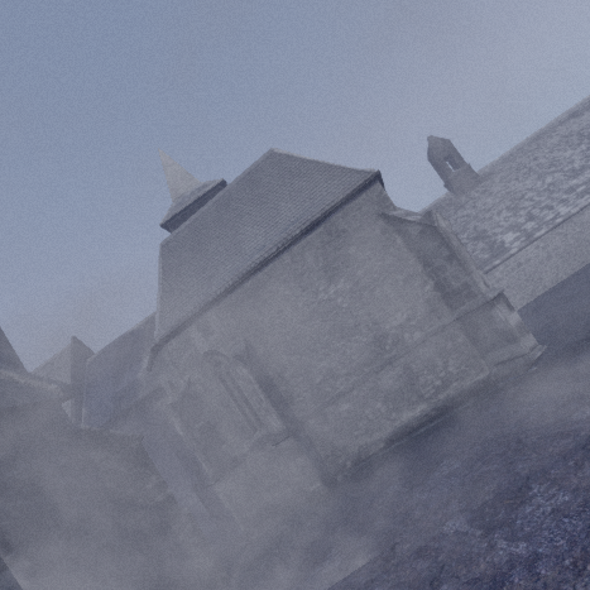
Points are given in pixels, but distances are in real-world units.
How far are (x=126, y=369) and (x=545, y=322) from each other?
20.8 metres

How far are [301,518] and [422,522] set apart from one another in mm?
5883

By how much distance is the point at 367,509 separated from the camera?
939 cm

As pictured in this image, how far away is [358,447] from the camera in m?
13.2

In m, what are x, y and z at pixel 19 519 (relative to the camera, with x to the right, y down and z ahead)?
(-5.97, 4.94, 8.91)

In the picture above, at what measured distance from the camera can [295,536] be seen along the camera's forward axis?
35.6 ft

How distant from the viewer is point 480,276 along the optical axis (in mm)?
11520

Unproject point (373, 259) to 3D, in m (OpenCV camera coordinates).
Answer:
(2.60, -1.11, 13.22)

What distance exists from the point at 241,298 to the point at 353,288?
403 centimetres

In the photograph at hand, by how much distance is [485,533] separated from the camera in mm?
5670

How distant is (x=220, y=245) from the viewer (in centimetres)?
1655

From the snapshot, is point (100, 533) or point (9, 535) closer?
point (9, 535)

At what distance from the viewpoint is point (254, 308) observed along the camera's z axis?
14521 millimetres

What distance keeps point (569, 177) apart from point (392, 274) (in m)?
19.0

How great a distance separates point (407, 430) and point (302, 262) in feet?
21.7

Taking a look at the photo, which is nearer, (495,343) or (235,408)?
(495,343)

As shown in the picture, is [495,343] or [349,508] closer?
[349,508]

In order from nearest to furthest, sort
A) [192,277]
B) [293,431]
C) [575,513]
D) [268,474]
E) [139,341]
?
[575,513]
[293,431]
[268,474]
[192,277]
[139,341]

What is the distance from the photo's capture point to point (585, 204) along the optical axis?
2219 cm

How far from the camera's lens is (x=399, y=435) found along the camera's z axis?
1266 centimetres

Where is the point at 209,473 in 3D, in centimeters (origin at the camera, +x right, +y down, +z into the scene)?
(-296, 624, 1384)

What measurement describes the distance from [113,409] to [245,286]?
11.7 m

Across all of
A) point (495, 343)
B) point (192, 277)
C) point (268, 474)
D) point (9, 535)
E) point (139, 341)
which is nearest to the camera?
point (9, 535)
